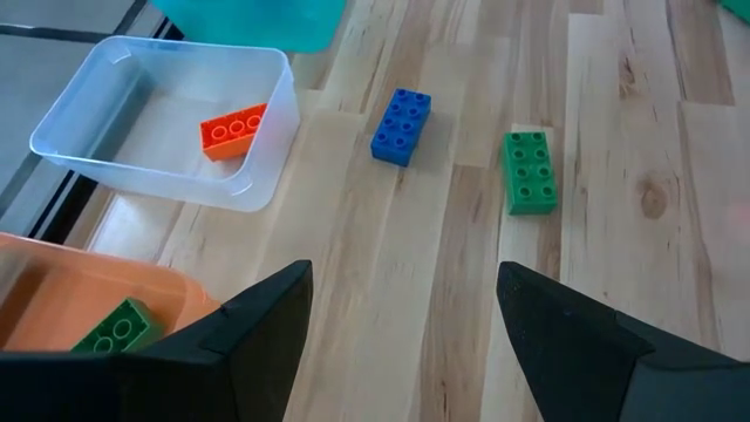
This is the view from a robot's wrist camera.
Of the orange block at pixel (227, 130) and the blue block at pixel (407, 111), the object located closer to the end-effector's fingertips is the blue block.
In this picture, the orange block at pixel (227, 130) is positioned, with respect to the green block at pixel (530, 175), to the left.
The way the blue block at pixel (407, 111) must go, vertically in the frame, to land at the green block at pixel (530, 175) is down.
